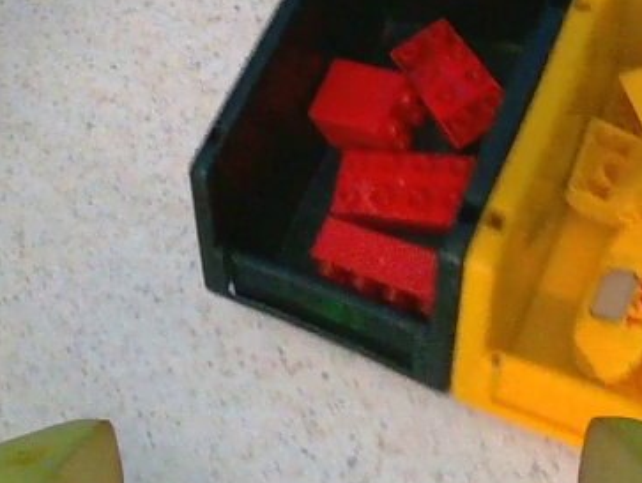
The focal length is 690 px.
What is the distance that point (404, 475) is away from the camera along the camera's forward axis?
0.955ft

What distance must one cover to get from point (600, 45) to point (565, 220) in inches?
2.97

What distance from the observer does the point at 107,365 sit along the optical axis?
1.186 feet

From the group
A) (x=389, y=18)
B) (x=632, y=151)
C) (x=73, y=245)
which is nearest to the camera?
(x=632, y=151)

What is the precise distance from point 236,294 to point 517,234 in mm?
131

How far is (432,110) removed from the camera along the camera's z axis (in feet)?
1.035

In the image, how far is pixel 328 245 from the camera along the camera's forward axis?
0.299 metres

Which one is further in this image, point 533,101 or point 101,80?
point 101,80

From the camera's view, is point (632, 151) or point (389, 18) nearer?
point (632, 151)

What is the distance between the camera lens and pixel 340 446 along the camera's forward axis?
0.304 metres

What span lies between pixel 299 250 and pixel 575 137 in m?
0.140

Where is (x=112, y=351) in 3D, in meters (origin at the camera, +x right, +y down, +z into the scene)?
(-0.107, 0.056, 0.363)

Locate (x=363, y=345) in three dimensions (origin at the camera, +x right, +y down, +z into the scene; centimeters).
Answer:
(1.7, 4.2, 28.2)

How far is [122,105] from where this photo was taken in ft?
1.377

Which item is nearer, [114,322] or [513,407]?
[513,407]

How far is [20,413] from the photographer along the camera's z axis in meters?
0.371

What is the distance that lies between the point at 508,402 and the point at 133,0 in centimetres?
35.0

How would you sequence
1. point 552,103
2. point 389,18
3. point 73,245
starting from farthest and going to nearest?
point 73,245 > point 389,18 > point 552,103

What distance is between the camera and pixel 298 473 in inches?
12.10

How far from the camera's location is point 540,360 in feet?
0.919

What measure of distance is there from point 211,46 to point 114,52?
0.073m

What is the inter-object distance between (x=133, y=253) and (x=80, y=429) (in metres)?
0.301

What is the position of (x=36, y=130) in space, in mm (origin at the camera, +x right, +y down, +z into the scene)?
(-181, -71, 440)
